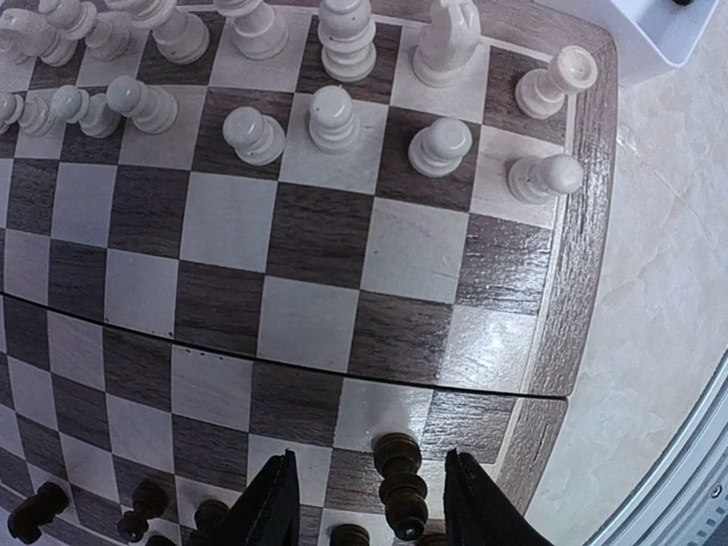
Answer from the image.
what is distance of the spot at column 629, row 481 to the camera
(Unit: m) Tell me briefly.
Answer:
Roughly 0.167 meters.
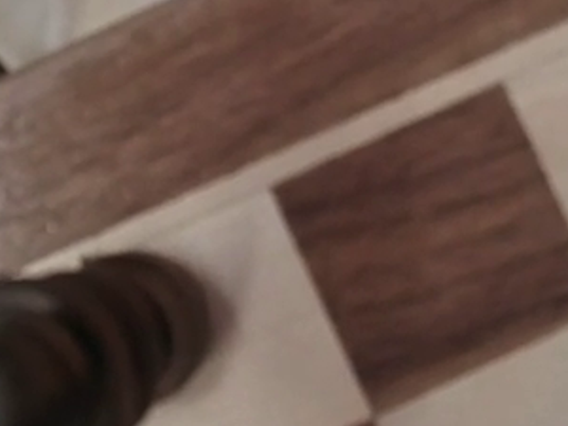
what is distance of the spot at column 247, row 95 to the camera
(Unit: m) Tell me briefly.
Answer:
Roughly 0.112 meters.
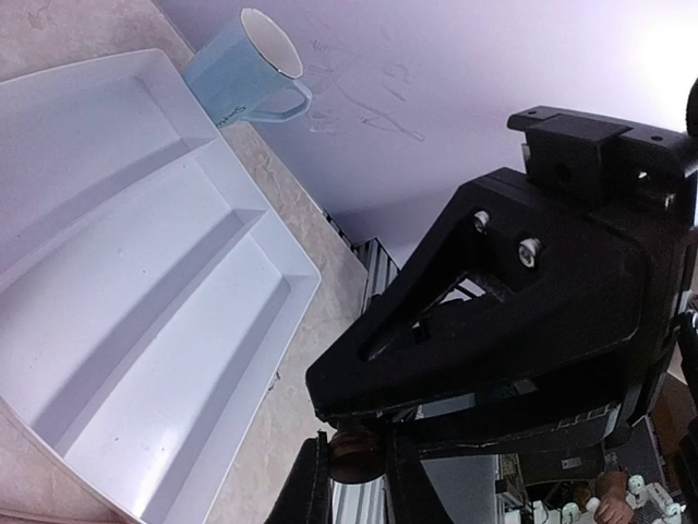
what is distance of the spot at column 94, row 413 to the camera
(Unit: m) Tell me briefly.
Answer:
Roughly 0.169 meters.
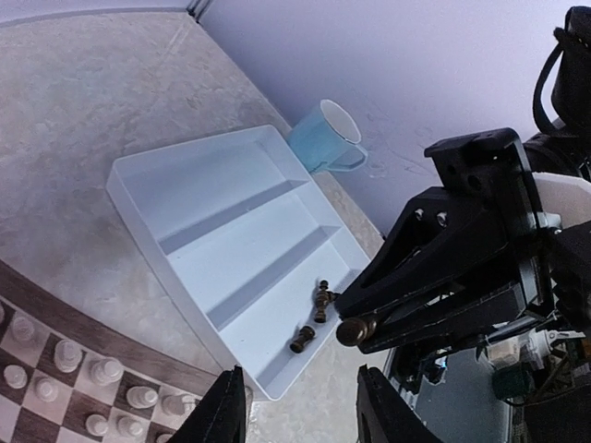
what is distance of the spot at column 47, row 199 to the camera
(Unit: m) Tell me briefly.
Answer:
Roughly 0.237 meters.
